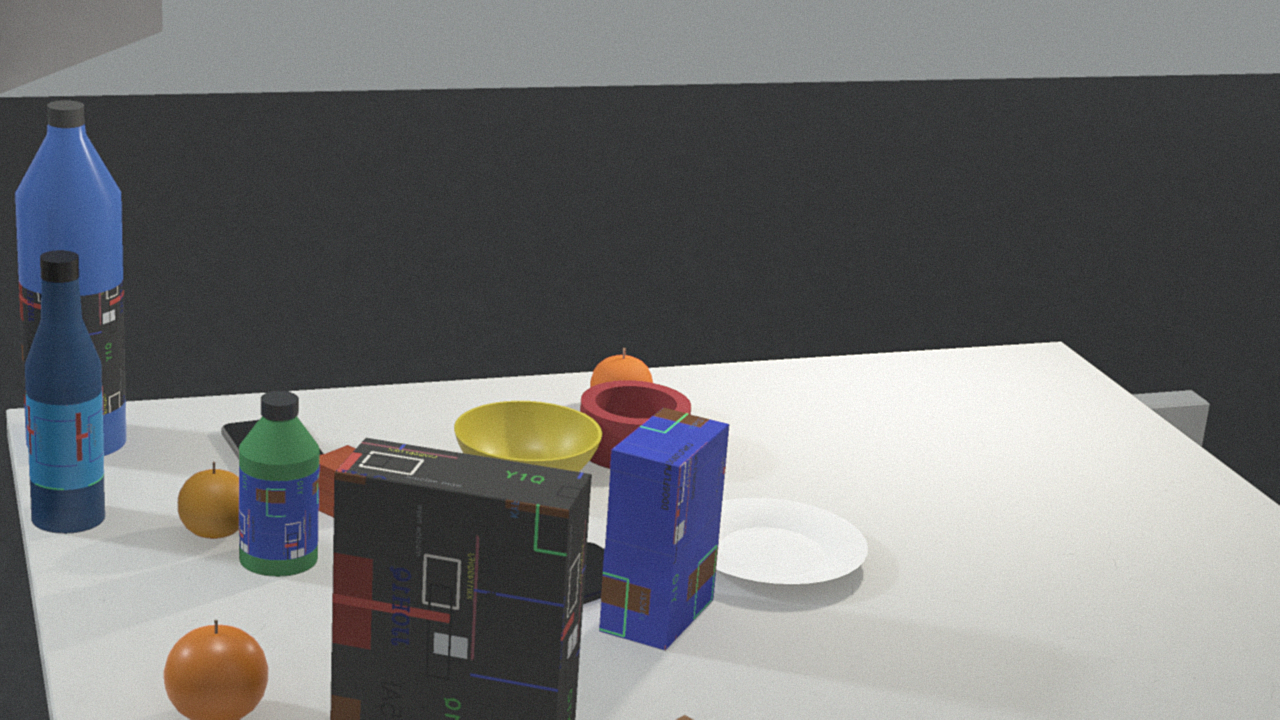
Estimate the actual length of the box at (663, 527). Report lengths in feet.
0.6

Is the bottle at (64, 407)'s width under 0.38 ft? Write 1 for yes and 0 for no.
1

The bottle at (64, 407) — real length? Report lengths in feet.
0.8

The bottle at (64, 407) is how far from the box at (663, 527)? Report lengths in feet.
1.6

